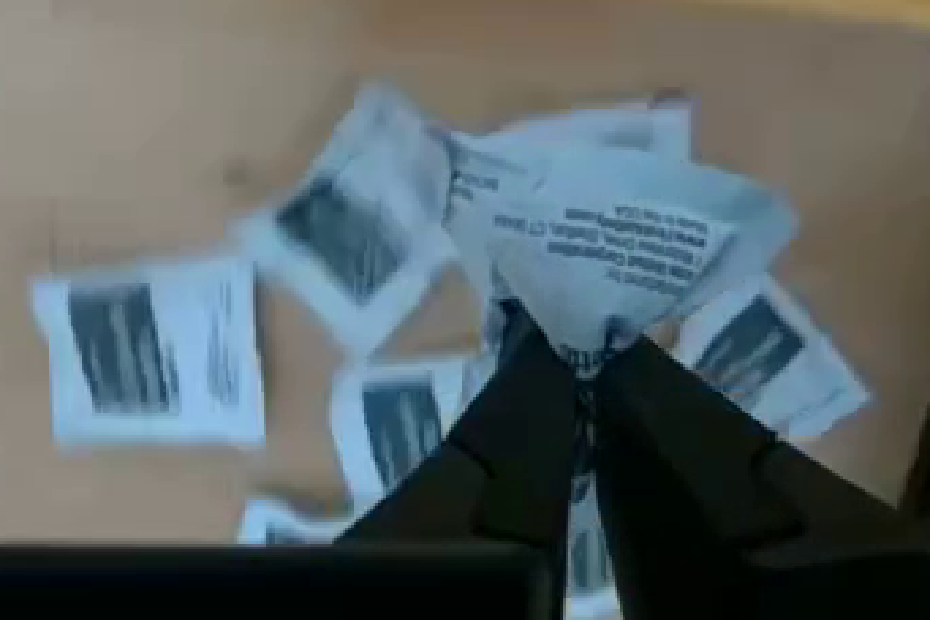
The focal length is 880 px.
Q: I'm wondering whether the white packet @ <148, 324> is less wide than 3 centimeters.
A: no
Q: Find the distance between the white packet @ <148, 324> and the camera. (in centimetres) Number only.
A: 22.4
